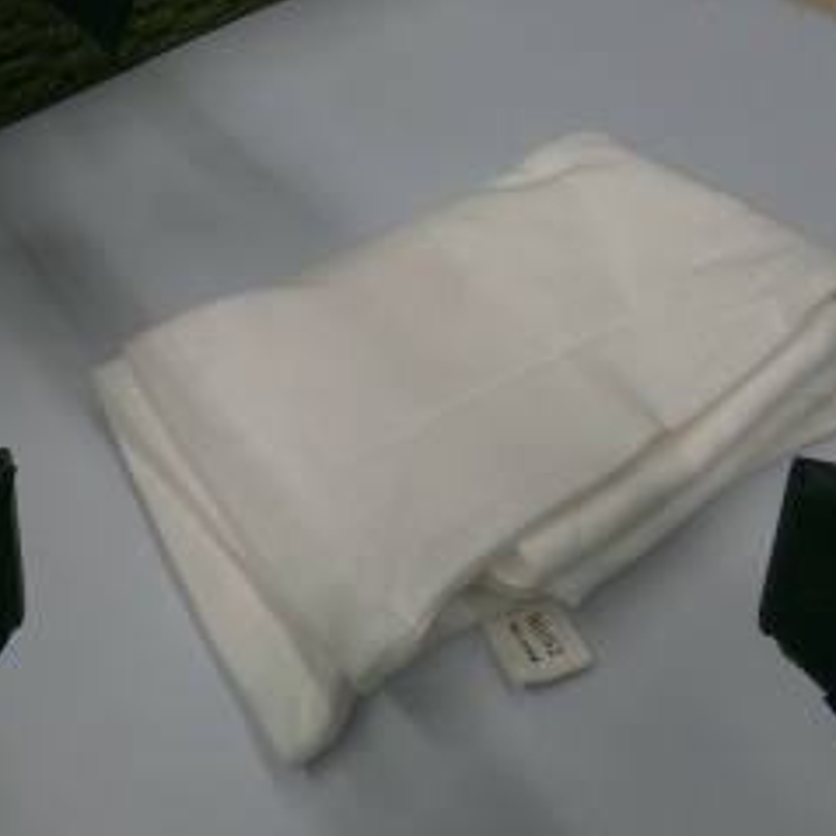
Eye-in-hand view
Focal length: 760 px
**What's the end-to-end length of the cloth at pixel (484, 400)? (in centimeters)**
I'd say 20.4 centimeters.

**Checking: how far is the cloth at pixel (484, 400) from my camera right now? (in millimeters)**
Its depth is about 214 millimeters.

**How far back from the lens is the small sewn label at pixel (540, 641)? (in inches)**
It's 7.7 inches away.

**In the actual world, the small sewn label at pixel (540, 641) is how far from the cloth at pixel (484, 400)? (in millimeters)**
Around 66 millimeters.

